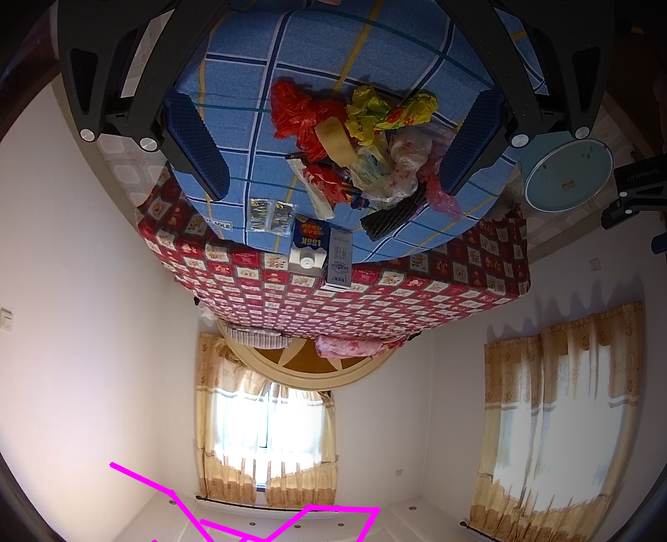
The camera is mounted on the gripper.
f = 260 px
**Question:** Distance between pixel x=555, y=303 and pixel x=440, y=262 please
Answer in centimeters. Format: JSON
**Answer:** {"answer_cm": 140.3}

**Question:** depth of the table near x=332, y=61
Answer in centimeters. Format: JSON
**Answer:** {"answer_cm": 20.5}

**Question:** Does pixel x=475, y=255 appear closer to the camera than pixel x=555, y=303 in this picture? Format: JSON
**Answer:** {"answer": true}

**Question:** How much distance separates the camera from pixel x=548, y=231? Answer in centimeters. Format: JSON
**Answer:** {"answer_cm": 143.1}

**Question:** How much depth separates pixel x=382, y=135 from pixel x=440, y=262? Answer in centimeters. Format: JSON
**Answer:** {"answer_cm": 62.2}

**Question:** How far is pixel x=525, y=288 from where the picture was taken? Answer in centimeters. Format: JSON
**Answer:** {"answer_cm": 103.5}

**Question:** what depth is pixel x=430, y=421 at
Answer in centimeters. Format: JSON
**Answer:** {"answer_cm": 262.2}

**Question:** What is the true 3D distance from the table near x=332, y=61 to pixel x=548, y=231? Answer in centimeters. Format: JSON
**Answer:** {"answer_cm": 200.9}

